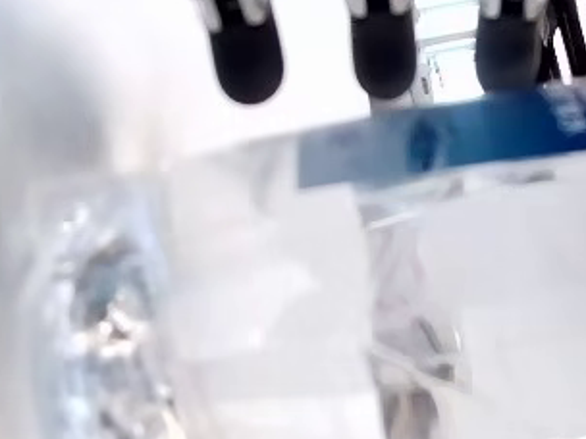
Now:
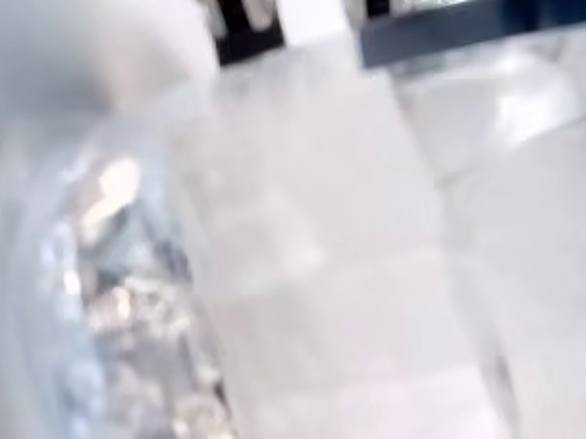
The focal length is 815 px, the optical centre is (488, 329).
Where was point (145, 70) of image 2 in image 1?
[129, 131]
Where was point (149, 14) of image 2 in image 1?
[137, 80]
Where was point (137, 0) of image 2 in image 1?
[129, 68]
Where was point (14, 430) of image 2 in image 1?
[5, 412]
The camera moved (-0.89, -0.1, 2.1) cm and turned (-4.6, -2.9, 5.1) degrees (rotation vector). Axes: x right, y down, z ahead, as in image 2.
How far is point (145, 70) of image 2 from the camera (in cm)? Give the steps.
Match in image 1: (129, 131)
Lens distortion: too large to triangulate
Depth ≈ 10.6 cm
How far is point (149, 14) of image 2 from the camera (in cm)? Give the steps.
Match in image 1: (137, 80)
Lens distortion: too large to triangulate
Depth ≈ 11.3 cm
